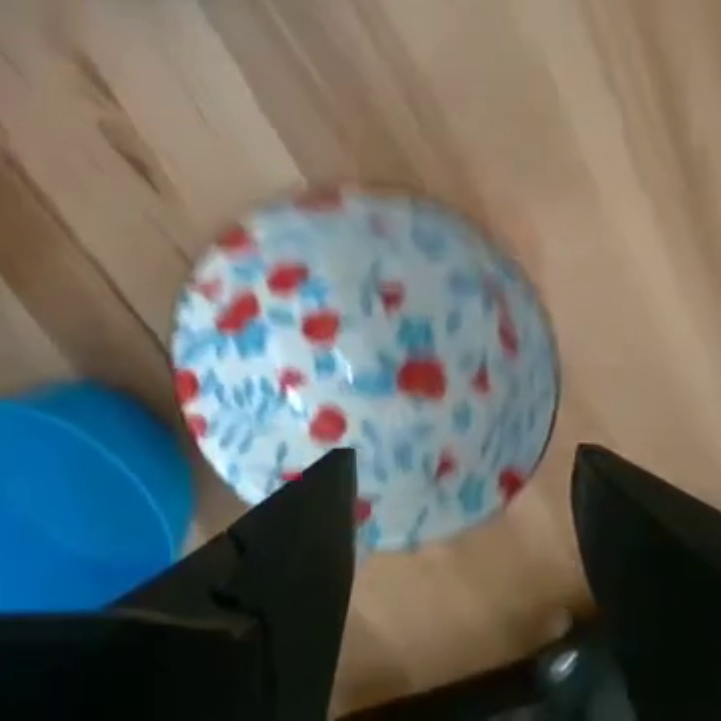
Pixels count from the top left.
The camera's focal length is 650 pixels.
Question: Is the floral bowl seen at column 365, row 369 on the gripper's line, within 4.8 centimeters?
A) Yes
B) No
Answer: A

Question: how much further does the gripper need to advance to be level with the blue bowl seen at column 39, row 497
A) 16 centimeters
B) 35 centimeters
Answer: A

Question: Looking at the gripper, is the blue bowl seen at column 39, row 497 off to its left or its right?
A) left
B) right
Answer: A

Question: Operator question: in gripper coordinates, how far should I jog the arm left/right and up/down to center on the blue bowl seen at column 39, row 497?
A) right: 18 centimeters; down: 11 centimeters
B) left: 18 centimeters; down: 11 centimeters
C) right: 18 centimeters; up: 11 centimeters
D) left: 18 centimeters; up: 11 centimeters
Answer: B

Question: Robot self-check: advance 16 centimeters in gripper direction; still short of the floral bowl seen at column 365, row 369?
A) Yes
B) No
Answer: B

